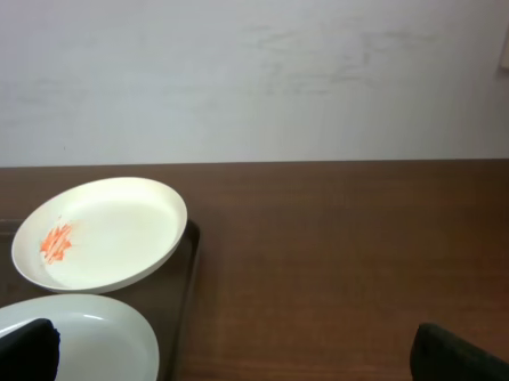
Tell me the horizontal and vertical moves to align the end effector with the blue-grey plate at (101, 354). Roughly is fine. Reply in plain English.
Answer:
4 inches left and 6 inches down.
How much more must the gripper move forward for its fingers to be level with the back white plate at (101, 233)? Roughly is fine. Reply in plain English.
Answer:
Approx. 12 inches.
Along the gripper's forward direction, how far do the fingertips have left to the blue-grey plate at (101, 354)? Roughly is fine. Reply in plain English.
Answer:
6 inches from the fingertips.
Is the back white plate at (101, 233) left or right of the gripper, and by how much? Roughly is fine. Reply in plain English.
Answer:
Probably 6 inches left.
